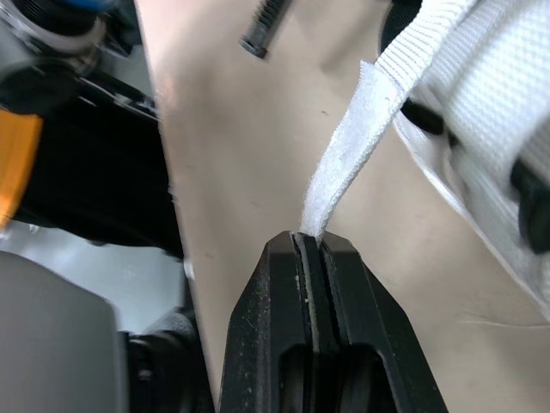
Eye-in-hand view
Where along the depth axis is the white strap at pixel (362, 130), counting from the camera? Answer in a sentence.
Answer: Relative to the camera, the white strap at pixel (362, 130) sits at a depth of 0.077 meters.
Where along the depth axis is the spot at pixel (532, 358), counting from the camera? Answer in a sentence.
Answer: Relative to the camera, the spot at pixel (532, 358) sits at a depth of 0.102 meters.
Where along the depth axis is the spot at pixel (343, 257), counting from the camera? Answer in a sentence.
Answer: Relative to the camera, the spot at pixel (343, 257) sits at a depth of 0.072 meters.
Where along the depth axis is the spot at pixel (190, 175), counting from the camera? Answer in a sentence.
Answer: Relative to the camera, the spot at pixel (190, 175) sits at a depth of 0.237 meters.
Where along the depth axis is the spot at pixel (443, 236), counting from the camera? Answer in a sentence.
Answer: Relative to the camera, the spot at pixel (443, 236) sits at a depth of 0.125 meters.
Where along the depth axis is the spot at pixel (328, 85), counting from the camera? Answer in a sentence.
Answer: Relative to the camera, the spot at pixel (328, 85) sits at a depth of 0.178 meters.
